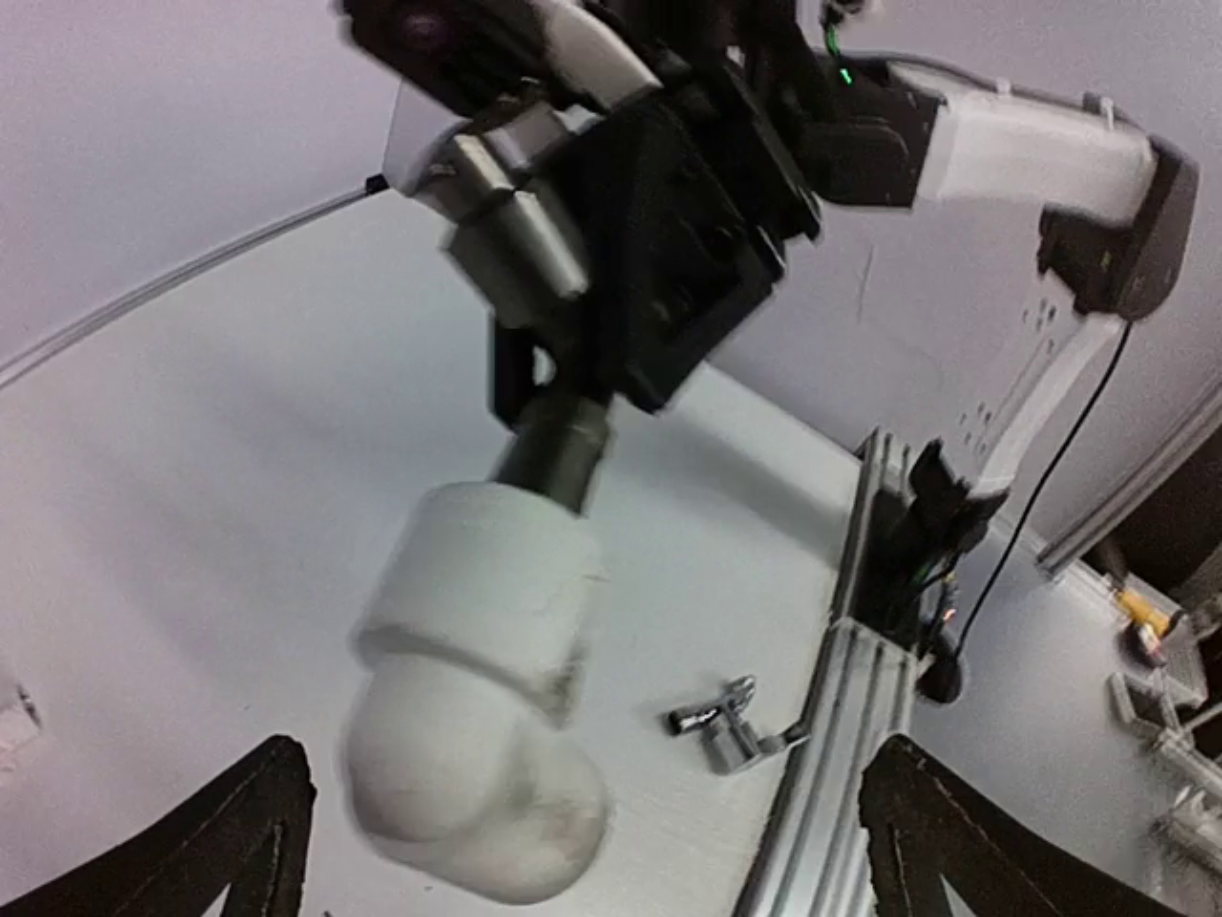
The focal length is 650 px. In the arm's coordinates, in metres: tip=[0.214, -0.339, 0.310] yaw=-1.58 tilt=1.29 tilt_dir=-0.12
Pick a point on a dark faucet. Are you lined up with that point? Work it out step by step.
Dark faucet: pixel (558, 446)
Spot straight below the gripper: (399, 916)
Error right in the picture: about -0.014 m (measured parallel to the ground, though from here the point appears right of the landing spot)
Error up in the picture: about 0.057 m
Picture right, in the arm's axes = (cos(yaw), sin(yaw)) = (cos(-1.58), sin(-1.58)) = (-0.009, -1.000)
Picture up, in the arm's axes = (-sin(yaw), cos(yaw)) = (1.000, -0.009)
Move = error right * picture right + error up * picture up = -0.014 * (-0.009, -1.000) + 0.057 * (1.000, -0.009) = (0.057, 0.013) m
Goal = tip + move = (0.214, -0.339) + (0.057, 0.013) = (0.271, -0.326) m
Distance to move = sqrt(0.057^2 + 0.013^2) = 0.058 m
Lined up (within 0.02 m)? 0.058 >= 0.02, so no
